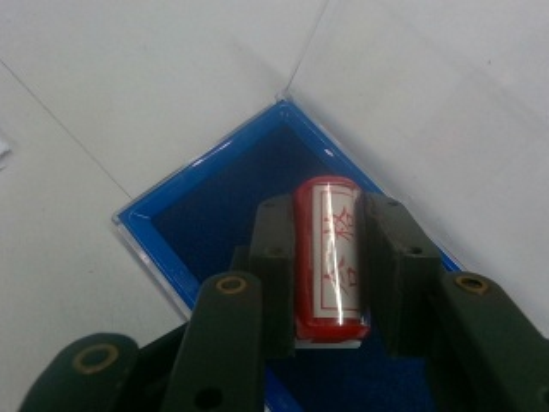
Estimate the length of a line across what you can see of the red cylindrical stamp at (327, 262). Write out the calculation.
Actual size ≈ 3.9 cm
Edge pixels: (322, 177), (333, 342)
Apparent size = √((333 − 322)² + (342 − 177)²) = 165 px
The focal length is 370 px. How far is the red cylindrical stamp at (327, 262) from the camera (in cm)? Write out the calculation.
Distance from the camera = focal length × actual size / apparent size = 370 × 3.9 / 165 = 8.7 cm
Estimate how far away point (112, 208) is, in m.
0.152
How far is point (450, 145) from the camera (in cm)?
17.8
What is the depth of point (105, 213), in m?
0.151
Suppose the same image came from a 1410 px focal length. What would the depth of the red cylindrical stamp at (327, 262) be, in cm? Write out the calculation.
Distance from the camera = focal length × actual size / apparent size = 1410 × 3.9 / 165 = 33.3 cm
